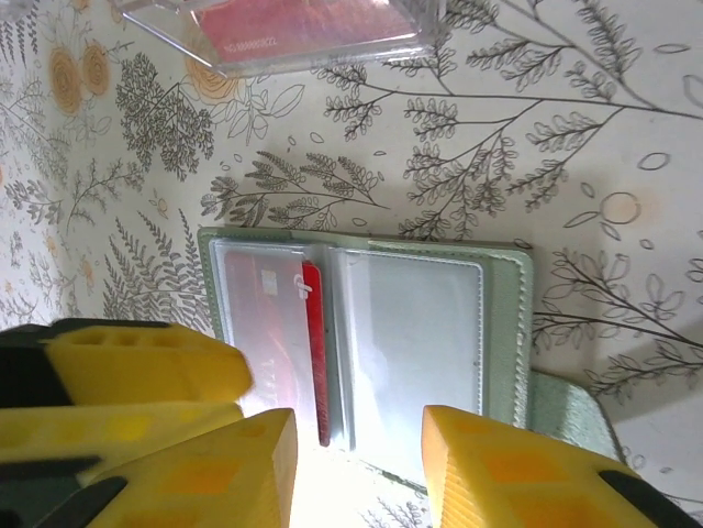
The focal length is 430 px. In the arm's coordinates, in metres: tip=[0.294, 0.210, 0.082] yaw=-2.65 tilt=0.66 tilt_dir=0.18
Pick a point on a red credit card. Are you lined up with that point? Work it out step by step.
Red credit card: pixel (316, 352)
Where the gripper would land if it went straight down: (469, 331)
Offset right in the picture ≈ -0.063 m
Offset up in the picture ≈ -0.023 m
Picture right, in the arm's axes = (cos(yaw), sin(yaw)) = (cos(-2.65), sin(-2.65)) = (-0.882, -0.472)
Picture up, in the arm's axes = (-sin(yaw), cos(yaw)) = (0.472, -0.882)
Move = offset right × picture right + offset up × picture up = -0.063 × (-0.882, -0.472) + (-0.023) × (0.472, -0.882) = (0.045, 0.050) m
New position = tip + move = (0.294, 0.210) + (0.045, 0.050) = (0.339, 0.260) m
Distance to move = √(0.045² + 0.050²) = 0.067 m
Lined up (within 0.02 m)? 0.067 ≥ 0.02, so no
